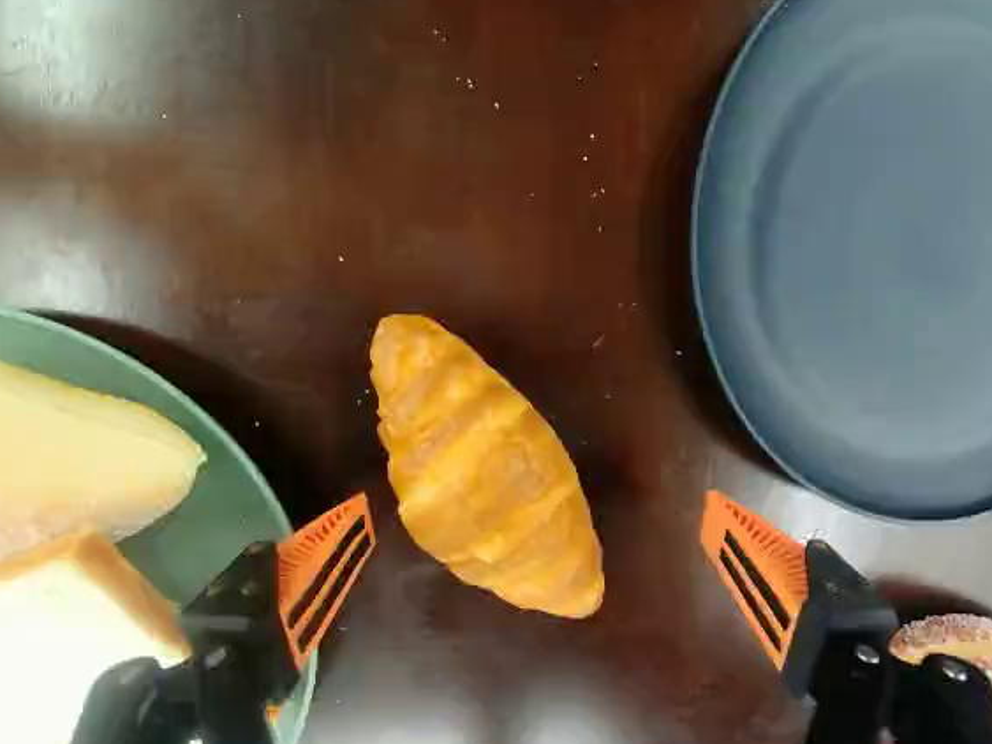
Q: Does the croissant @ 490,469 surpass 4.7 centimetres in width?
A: Yes
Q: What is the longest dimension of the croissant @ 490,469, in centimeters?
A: About 12 centimetres.
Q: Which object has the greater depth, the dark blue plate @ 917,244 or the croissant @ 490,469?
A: The dark blue plate is the farther one.
